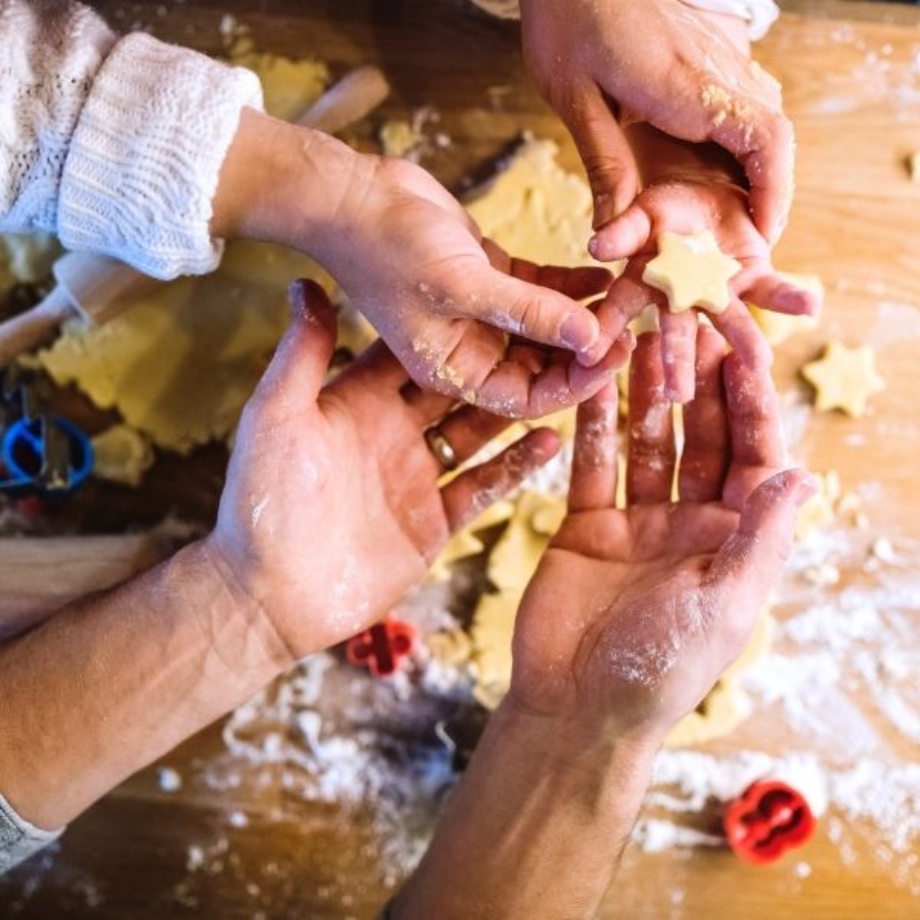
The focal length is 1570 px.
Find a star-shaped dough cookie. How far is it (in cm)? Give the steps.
Pixel: (692, 272)
Endpoints: (658, 255), (730, 292)
Size in the image = sqrt((730 - 658)**2 + (292 - 255)**2) = 81 px
Real size ~ 3.8 cm
Distance = focal length * real size / size in the image = 1570 * 3.8 / 81 = 73.7 cm
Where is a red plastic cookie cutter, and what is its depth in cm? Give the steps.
Pixel: (767, 822)
Endpoints: (729, 841), (807, 802)
Size in the image = sqrt((807 - 729)**2 + (841 - 802)**2) = 87 px
Real size ~ 4.8 cm
Distance = focal length * real size / size in the image = 1570 * 4.8 / 87 = 86.6 cm
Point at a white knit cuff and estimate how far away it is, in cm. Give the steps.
Pixel: (152, 155)
Endpoints: (124, 259), (180, 48)
Size in the image = sqrt((180 - 124)**2 + (259 - 48)**2) = 218 px
Real size ~ 10.5 cm
Distance = focal length * real size / size in the image = 1570 * 10.5 / 218 = 75.6 cm
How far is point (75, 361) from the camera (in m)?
0.894
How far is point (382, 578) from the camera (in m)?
0.833
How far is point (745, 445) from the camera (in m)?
0.803
